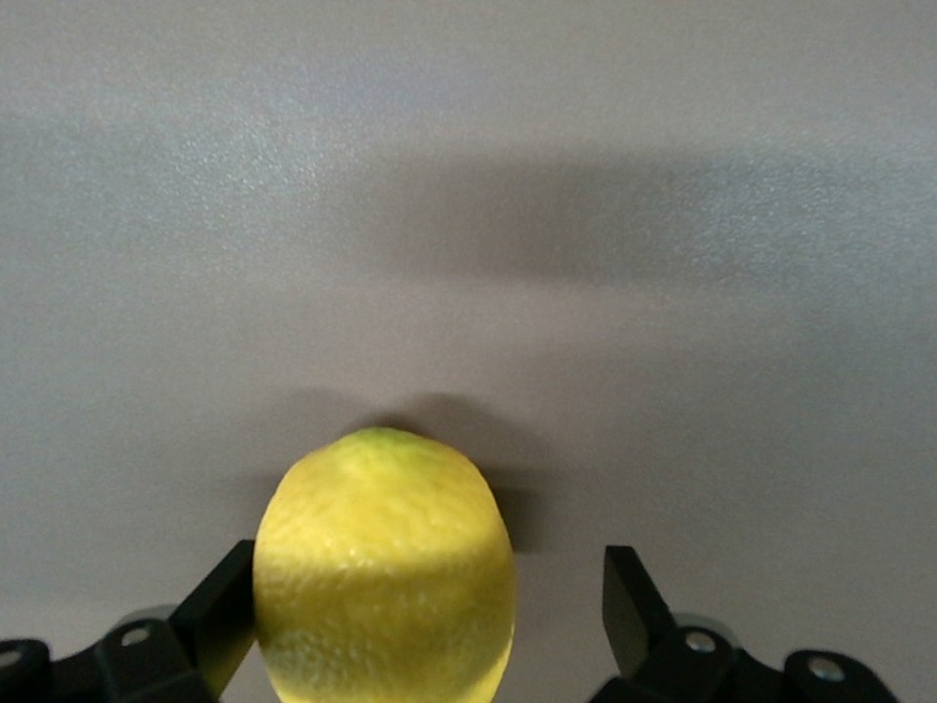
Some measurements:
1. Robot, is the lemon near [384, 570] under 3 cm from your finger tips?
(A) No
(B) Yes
A
